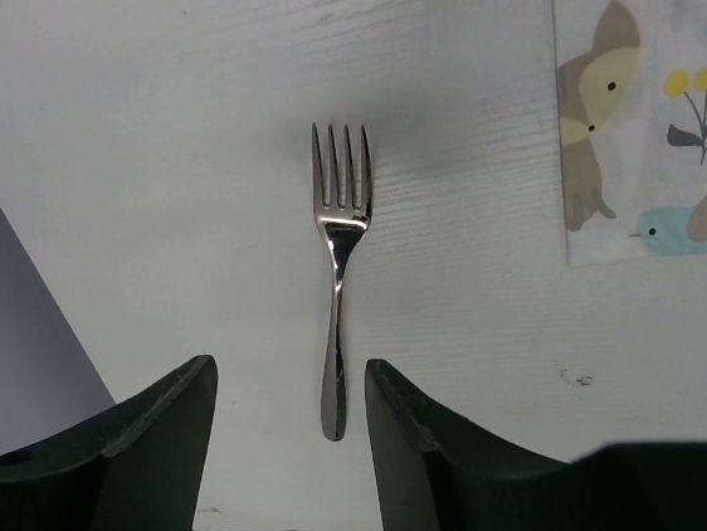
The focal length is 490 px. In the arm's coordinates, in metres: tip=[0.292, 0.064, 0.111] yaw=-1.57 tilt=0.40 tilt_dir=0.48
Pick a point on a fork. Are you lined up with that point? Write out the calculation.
Fork: at (339, 283)
Going straight down, the gripper lands at: (336, 245)
Error right in the picture ≈ 0.001 m
Error up in the picture ≈ -0.021 m
Picture right, in the arm's axes = (cos(yaw), sin(yaw)) = (cos(-1.57), sin(-1.57)) = (0.001, -1.000)
Picture up, in the arm's axes = (-sin(yaw), cos(yaw)) = (1.000, 0.001)
Move = error right × picture right + error up × picture up = 0.001 × (0.001, -1.000) + (-0.021) × (1.000, 0.001) = (-0.021, -0.001) m
Target = tip + move = (0.292, 0.064) + (-0.021, -0.001) = (0.271, 0.063) m
Length of the move = √((-0.021)² + (-0.001)²) = 0.021 m
Lined up (within 0.02 m)? 0.021 ≥ 0.02, so no
